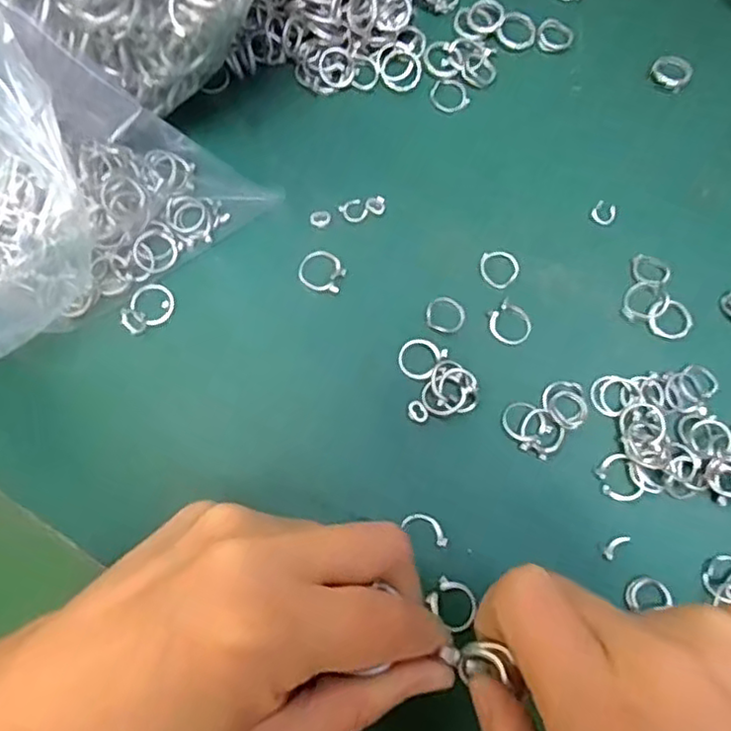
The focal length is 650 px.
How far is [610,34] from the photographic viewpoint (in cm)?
39.8

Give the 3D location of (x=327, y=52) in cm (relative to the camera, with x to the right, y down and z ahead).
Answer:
(-2.2, -18.0, 37.4)

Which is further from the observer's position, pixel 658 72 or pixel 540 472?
pixel 658 72

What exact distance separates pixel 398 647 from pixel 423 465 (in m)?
0.16

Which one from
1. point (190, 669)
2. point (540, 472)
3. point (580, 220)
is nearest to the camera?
point (190, 669)

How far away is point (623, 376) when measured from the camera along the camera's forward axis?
0.34m

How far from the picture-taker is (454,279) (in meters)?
0.35

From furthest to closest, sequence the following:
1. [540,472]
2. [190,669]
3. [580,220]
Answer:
[580,220] > [540,472] > [190,669]

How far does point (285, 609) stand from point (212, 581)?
19mm

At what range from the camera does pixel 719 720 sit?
0.14 metres

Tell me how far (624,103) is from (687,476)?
22.0 centimetres

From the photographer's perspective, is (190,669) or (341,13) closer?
(190,669)

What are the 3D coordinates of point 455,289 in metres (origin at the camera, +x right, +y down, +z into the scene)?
(0.049, -0.041, 0.350)

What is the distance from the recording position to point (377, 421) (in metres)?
0.34

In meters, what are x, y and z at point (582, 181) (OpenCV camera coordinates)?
(0.123, -0.105, 0.371)

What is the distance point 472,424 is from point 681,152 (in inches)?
8.08

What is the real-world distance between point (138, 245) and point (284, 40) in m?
0.15

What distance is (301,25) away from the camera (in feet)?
1.22

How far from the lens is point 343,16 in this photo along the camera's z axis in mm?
374

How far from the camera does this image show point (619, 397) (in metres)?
0.34

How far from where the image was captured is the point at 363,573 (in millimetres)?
172

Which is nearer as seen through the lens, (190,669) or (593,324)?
(190,669)

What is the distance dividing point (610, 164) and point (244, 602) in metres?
0.33
